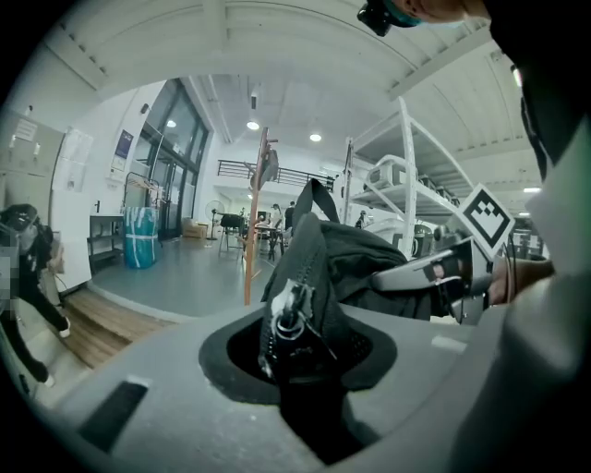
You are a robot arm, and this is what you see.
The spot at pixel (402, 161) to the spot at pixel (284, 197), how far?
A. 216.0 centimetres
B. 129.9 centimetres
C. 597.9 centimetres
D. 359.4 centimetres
C
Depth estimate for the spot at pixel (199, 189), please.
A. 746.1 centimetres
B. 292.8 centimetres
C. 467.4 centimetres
C
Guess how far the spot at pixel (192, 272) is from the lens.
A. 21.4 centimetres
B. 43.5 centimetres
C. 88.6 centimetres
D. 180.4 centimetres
D
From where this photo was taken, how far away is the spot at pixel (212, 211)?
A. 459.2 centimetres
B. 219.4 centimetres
A
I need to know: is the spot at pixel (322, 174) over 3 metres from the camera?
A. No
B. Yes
B
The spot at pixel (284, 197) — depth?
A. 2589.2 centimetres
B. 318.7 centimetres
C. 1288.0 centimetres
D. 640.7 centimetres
D
